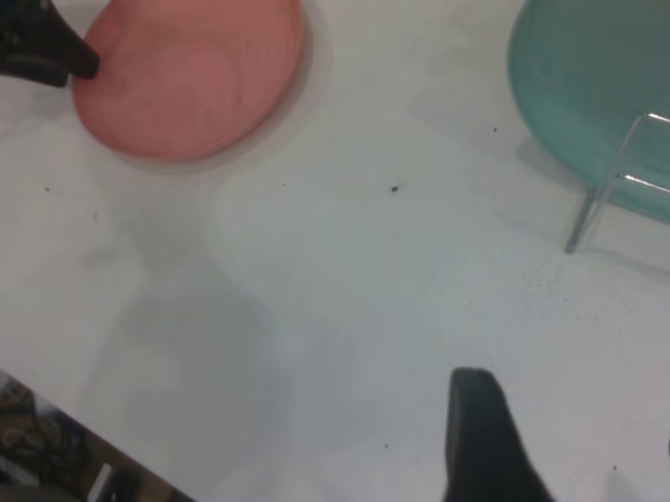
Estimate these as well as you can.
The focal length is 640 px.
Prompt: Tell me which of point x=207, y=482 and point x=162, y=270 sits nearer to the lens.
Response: point x=207, y=482

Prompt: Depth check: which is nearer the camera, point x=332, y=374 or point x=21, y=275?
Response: point x=332, y=374

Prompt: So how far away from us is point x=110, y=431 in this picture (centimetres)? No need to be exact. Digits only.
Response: 43

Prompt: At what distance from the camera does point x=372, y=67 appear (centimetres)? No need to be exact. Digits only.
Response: 49

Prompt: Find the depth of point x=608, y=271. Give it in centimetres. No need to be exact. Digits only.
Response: 38

